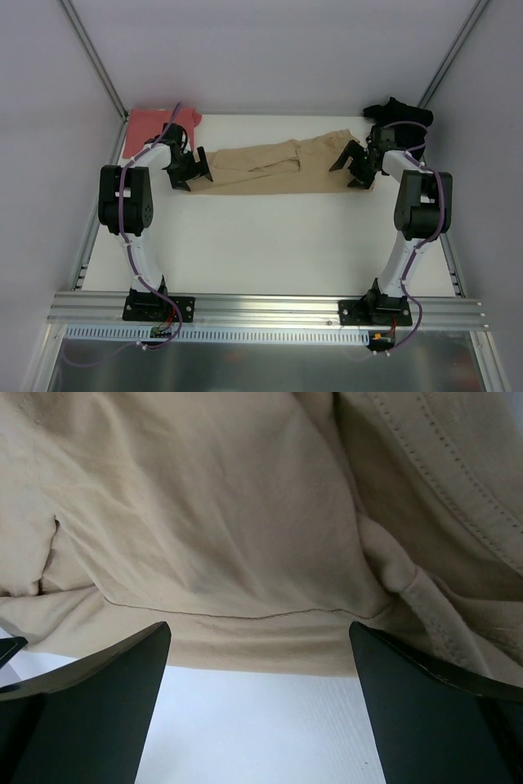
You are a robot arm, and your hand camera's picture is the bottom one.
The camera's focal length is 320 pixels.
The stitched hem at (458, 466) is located 0.097 metres from the end effector's fingertips.
